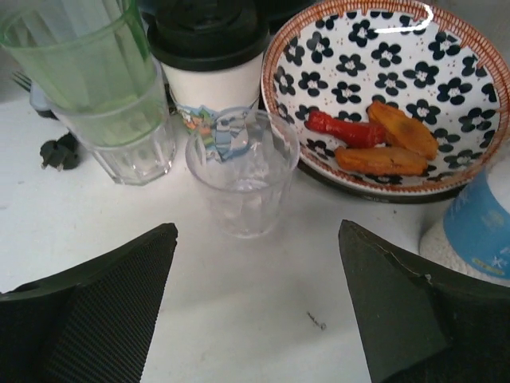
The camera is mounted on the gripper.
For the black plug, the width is 3.0 cm.
